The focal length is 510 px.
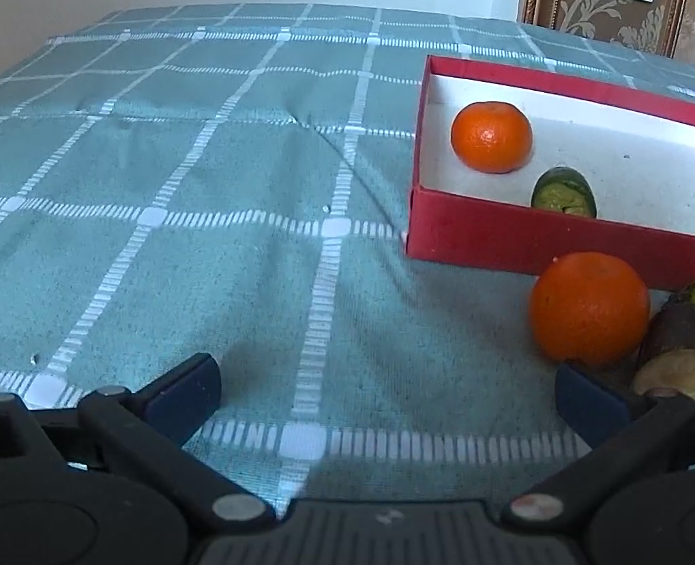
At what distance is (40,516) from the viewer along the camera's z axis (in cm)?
5.5

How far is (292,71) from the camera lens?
37.9 cm

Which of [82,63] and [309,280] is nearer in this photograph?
[309,280]

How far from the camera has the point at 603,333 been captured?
14.6 centimetres

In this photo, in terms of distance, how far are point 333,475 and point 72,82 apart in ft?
1.28

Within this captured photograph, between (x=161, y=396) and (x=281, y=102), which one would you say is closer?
(x=161, y=396)

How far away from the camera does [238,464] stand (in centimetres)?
13.7

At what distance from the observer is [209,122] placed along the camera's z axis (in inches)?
11.82

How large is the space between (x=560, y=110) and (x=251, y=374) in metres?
0.28

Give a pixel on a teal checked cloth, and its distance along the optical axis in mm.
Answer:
[143,187], 244 mm

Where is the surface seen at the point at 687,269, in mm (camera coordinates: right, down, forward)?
(145, -3, 183)

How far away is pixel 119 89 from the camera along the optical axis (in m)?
0.34

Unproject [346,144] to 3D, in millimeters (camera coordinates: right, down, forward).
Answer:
(-1, -79, 285)

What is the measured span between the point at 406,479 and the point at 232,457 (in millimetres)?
50

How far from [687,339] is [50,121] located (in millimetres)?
381

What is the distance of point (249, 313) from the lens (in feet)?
0.60

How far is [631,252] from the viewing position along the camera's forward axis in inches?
7.19
